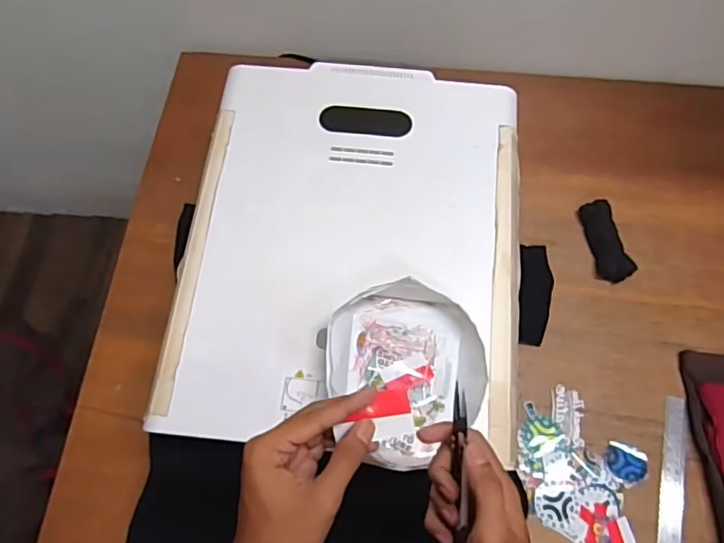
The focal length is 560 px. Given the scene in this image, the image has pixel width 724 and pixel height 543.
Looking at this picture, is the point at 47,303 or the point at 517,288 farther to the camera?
the point at 47,303

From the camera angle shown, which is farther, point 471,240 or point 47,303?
point 47,303

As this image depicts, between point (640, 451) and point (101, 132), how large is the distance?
2045 mm

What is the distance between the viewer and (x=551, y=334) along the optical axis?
81.0cm

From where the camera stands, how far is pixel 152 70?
2097 millimetres

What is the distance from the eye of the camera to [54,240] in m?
1.84

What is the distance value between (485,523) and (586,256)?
1.911ft

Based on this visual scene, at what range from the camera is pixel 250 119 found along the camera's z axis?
0.75 meters

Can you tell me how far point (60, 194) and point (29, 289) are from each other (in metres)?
0.51

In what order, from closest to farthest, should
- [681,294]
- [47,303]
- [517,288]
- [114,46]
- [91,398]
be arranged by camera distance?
[517,288]
[91,398]
[681,294]
[47,303]
[114,46]

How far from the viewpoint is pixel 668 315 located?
82.5 centimetres

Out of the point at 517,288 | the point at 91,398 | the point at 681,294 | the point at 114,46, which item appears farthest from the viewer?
the point at 114,46

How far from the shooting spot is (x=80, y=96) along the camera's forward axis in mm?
2009

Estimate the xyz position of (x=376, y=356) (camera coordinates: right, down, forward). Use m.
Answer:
(0.015, 0.093, 0.616)

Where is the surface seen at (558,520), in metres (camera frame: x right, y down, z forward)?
(0.252, 0.319, 0.716)

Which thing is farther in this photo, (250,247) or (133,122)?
(133,122)

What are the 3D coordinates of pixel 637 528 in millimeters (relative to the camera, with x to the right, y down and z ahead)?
(356, 331, 720)

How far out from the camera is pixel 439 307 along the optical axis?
64.7cm

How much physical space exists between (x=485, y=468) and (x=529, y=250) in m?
0.52

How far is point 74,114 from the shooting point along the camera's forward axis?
201.9cm

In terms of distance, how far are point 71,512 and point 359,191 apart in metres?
0.55

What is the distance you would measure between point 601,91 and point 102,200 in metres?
1.83

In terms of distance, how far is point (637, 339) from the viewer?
813mm
